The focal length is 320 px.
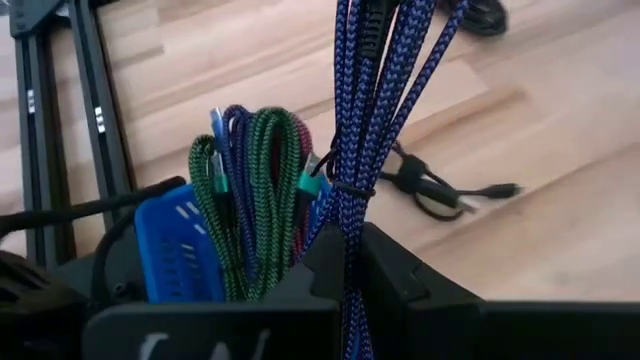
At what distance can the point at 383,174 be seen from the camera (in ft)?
0.84

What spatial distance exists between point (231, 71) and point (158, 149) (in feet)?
0.33

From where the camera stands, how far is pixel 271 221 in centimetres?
17.9

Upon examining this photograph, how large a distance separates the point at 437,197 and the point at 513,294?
0.271 ft

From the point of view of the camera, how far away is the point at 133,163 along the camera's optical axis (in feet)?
0.93

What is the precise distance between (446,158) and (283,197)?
14.9cm

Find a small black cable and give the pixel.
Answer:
(430, 185)

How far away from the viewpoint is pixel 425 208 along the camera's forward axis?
0.806 ft

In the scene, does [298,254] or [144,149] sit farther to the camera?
[144,149]

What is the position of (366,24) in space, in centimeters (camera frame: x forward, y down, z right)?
(9.3, -4.6, 1.3)

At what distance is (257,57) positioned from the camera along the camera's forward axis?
32.1cm

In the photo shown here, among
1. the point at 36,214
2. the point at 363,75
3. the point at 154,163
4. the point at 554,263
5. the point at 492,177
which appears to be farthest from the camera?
the point at 154,163

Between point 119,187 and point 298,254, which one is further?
point 119,187

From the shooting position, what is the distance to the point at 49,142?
282mm

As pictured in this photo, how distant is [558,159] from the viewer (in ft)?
0.84

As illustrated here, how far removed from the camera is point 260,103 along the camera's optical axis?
0.977 feet

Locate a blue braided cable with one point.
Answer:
(375,90)

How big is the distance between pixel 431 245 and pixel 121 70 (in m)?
0.34

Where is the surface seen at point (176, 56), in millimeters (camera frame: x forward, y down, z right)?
(329, -129, -149)
